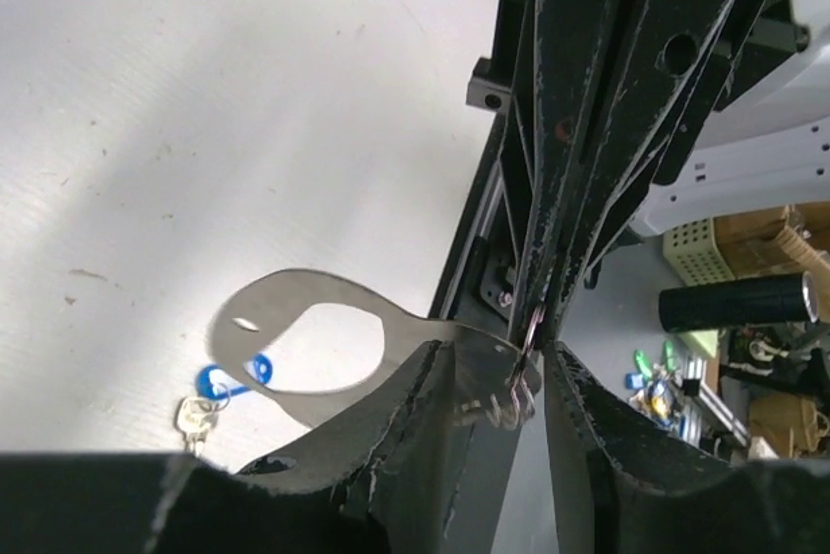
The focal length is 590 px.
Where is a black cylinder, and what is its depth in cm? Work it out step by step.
Pixel: (763, 301)
Edges: (658, 309), (814, 296)
Apparent size = sqrt((814 - 658)^2 + (309 - 296)^2) = 157 px
Physical size: about 21.1 cm
Depth = focal length * physical size / apparent size = 590 * 21.1 / 157 = 79.3 cm
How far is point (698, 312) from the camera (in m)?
0.859
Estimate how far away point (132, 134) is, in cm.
34.3
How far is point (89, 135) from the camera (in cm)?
32.6
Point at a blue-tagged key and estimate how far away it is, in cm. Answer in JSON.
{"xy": [216, 386], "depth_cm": 36.0}
